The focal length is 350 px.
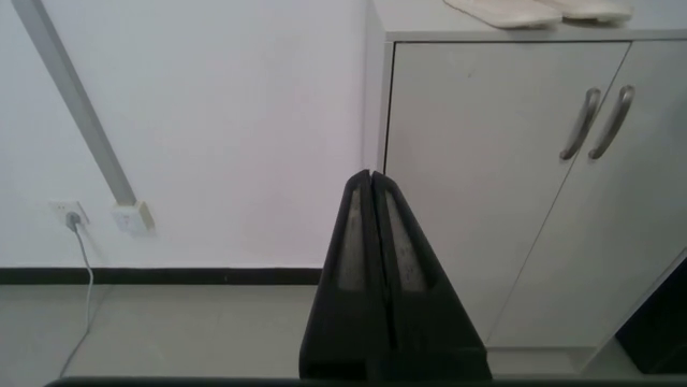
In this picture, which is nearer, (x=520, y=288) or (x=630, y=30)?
(x=630, y=30)

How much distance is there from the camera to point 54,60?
550mm

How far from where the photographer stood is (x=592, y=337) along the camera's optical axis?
24.88 inches

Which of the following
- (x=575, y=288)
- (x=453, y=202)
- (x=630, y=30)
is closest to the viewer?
(x=630, y=30)

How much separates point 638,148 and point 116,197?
849 mm

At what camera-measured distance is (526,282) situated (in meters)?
0.526

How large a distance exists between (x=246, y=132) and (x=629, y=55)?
1.779 ft

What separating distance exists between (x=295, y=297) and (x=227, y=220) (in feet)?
0.835

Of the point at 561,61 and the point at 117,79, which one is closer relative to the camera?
the point at 561,61

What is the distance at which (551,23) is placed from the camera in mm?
318

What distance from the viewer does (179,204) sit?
73.1 cm

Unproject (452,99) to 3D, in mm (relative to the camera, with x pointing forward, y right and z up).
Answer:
(350, 111, 97)

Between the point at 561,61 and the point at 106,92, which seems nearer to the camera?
the point at 561,61

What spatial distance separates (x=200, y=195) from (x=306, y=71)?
0.337m

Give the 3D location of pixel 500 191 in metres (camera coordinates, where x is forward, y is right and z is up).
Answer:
(0.424, 0.193, 0.006)

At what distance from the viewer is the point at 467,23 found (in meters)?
0.341

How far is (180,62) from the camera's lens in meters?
0.566

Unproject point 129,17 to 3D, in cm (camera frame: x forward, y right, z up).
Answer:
(52.7, -31.8, 26.9)

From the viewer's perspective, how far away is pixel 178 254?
0.816 m

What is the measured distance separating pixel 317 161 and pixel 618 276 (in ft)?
1.706

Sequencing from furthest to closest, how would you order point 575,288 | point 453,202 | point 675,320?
point 675,320 > point 575,288 > point 453,202

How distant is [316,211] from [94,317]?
1.886 feet

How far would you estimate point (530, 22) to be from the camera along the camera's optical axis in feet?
1.008
